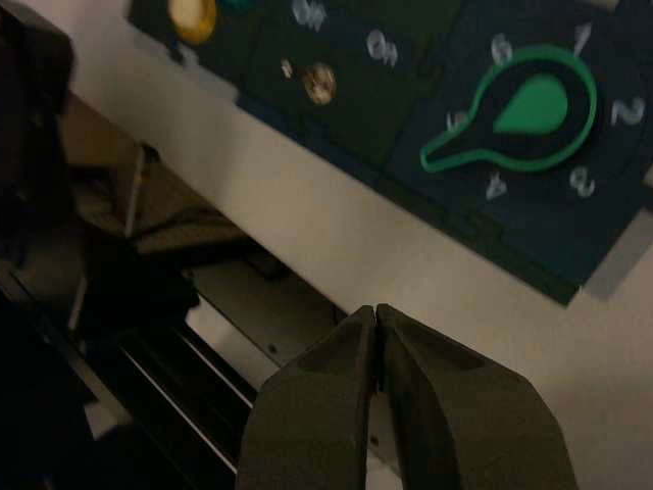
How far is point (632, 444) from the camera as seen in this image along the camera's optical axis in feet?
0.732

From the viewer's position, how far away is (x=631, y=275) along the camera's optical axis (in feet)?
0.706

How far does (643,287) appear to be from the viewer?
0.213 meters

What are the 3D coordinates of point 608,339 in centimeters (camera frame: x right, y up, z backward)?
(15.2, -5.1, -22.5)

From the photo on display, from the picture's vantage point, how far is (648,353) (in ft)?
0.707

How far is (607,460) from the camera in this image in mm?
230

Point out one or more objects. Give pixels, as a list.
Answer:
- dial (524, 113)

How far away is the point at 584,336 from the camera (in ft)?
0.757

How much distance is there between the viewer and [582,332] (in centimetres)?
23.1

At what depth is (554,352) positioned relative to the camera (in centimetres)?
24.0

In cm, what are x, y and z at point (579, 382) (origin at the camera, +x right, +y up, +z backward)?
(14.2, -7.7, -23.5)
